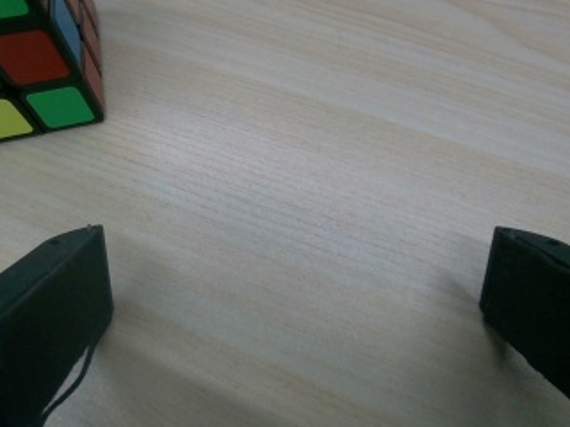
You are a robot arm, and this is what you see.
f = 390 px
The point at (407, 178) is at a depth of five inches.
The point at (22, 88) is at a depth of four inches.
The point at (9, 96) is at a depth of four inches.
